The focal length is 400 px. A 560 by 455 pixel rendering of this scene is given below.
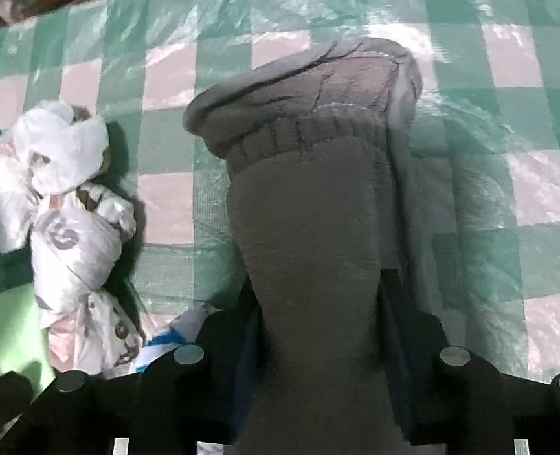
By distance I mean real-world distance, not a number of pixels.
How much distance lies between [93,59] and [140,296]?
13.5 cm

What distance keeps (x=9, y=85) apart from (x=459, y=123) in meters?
0.27

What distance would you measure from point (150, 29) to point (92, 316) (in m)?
0.15

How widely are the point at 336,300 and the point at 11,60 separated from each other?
0.820 feet

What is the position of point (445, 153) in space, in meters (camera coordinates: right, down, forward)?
(0.075, -0.033, 0.169)

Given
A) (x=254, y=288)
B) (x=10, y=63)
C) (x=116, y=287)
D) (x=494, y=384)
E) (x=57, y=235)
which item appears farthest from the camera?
(x=10, y=63)

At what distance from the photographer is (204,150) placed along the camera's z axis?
0.19 m

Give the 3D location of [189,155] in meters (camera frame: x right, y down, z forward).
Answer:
(-0.044, -0.034, 0.188)

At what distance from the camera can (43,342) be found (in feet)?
0.49

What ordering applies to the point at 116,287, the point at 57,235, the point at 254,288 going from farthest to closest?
the point at 116,287 → the point at 57,235 → the point at 254,288

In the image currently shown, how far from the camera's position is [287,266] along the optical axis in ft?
0.39

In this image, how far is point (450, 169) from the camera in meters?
0.17

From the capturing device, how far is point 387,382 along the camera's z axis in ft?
0.34

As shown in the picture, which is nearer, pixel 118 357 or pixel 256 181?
pixel 256 181

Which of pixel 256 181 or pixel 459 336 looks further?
pixel 459 336

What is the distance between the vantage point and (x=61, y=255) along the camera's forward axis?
14.4 cm

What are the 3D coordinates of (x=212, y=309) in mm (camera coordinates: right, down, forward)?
(-31, 37, 176)

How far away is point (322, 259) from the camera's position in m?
0.12

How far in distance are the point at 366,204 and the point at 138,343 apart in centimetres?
12.0

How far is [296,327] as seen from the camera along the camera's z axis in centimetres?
11.1

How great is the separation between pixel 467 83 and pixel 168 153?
0.493ft

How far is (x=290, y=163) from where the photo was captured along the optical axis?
13.1cm

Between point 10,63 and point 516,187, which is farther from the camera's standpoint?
point 10,63
